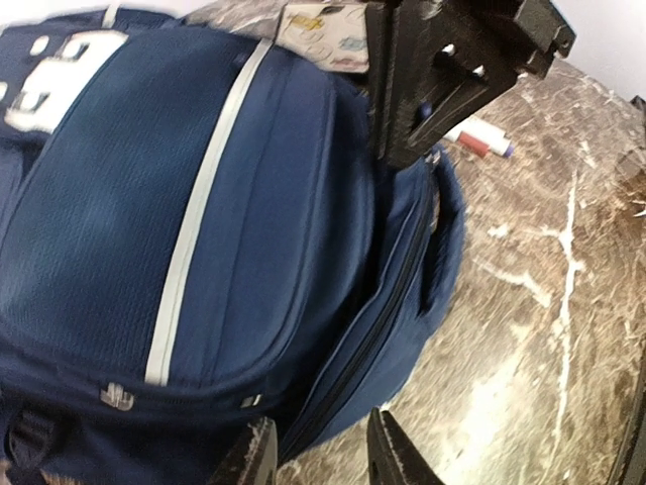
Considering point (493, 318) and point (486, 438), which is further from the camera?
point (493, 318)

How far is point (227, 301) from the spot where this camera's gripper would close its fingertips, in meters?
0.066

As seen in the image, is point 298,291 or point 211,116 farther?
point 211,116

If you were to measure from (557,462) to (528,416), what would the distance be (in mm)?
41

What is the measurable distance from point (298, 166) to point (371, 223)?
0.151 feet

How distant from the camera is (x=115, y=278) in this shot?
13.3 centimetres

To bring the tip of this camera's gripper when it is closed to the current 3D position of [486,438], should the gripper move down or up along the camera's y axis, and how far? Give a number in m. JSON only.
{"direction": "down", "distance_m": 0.061}

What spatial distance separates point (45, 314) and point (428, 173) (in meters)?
0.200

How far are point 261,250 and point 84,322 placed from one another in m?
0.085

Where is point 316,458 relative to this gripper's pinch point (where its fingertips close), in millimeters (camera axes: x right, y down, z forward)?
(-1, 62, 71)

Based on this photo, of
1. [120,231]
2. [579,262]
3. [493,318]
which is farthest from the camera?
[579,262]

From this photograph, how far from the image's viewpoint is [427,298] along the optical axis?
154mm

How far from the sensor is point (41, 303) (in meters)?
0.119

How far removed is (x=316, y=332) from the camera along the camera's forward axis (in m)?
0.142

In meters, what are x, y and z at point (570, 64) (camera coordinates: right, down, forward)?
(0.433, -0.302, 0.418)

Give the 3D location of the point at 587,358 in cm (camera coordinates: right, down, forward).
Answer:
(19.7, 8.2, 18.6)

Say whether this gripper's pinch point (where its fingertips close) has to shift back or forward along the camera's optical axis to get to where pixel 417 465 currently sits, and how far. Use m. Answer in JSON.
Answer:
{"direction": "back", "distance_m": 0.030}

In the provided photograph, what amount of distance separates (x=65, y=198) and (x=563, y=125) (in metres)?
0.468

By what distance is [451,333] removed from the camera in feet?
0.656

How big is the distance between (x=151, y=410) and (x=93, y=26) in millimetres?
294

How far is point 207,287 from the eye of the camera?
0.139 meters

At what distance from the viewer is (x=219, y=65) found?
196mm

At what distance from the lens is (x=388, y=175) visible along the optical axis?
0.578 ft

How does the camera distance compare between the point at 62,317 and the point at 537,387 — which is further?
the point at 537,387

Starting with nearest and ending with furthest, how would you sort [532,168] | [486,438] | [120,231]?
[120,231], [486,438], [532,168]

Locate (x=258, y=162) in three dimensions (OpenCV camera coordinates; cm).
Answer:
(-2.8, -4.0, 16.8)

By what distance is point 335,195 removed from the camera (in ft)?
0.544
